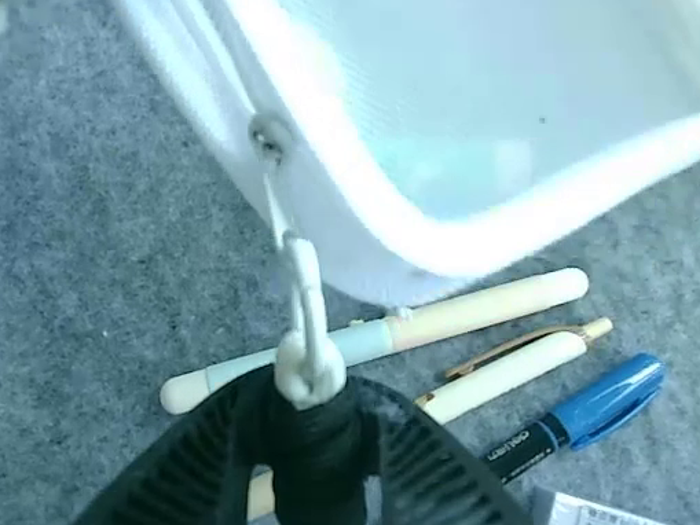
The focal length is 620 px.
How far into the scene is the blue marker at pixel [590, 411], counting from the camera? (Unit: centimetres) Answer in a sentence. The blue marker at pixel [590, 411] sits 19 centimetres from the camera.
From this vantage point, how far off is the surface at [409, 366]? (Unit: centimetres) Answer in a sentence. The camera is separated from the surface at [409, 366] by 20 centimetres.
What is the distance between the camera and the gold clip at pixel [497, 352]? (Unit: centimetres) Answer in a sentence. The gold clip at pixel [497, 352] sits 20 centimetres from the camera.
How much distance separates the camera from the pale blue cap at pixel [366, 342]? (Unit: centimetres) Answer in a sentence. The pale blue cap at pixel [366, 342] lies at roughly 19 centimetres from the camera.
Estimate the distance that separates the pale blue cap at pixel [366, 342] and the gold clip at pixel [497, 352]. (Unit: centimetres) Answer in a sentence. Taking depth into account, the pale blue cap at pixel [366, 342] and the gold clip at pixel [497, 352] are 4 centimetres apart.
